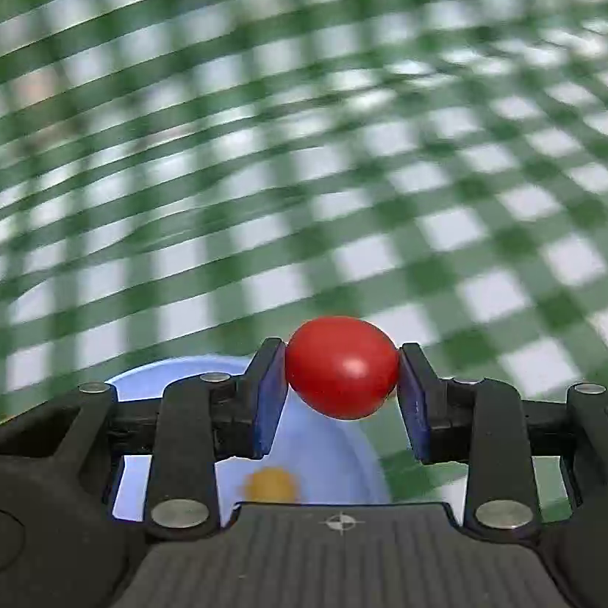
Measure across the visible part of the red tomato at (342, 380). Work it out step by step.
Actual span: about 2.7 cm
Edge pixels: (342, 317), (342, 419)
Apparent span = 419 - 317 = 102 px
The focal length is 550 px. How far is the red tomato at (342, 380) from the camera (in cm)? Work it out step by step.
Distance = focal length * actual span / apparent span = 550 * 2.7 / 102 = 14.6 cm
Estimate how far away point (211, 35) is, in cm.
51.2
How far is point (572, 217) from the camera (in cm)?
35.6
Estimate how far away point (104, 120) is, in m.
0.522
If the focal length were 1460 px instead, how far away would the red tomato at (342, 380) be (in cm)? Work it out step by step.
Distance = focal length * actual span / apparent span = 1460 * 2.7 / 102 = 38.6 cm
